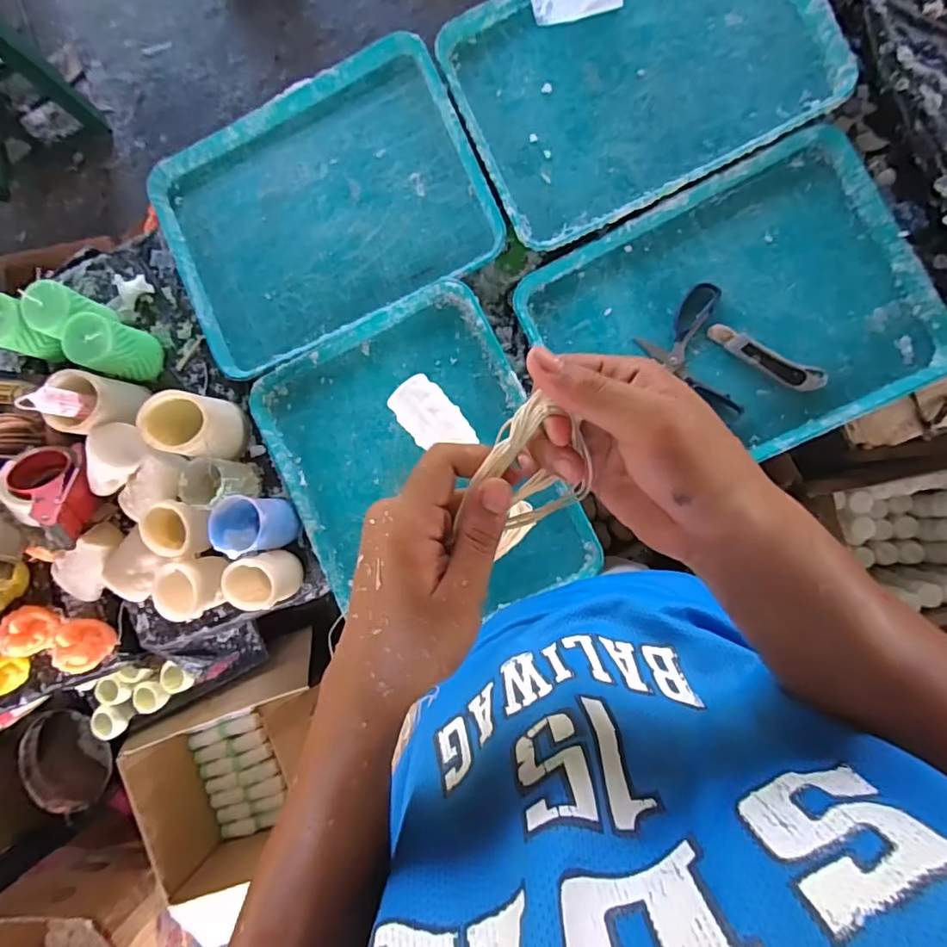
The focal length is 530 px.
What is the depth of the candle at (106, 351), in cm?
73.7
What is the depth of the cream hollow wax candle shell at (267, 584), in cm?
69.6
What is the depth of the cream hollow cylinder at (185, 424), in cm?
70.8
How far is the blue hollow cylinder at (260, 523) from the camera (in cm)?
69.5
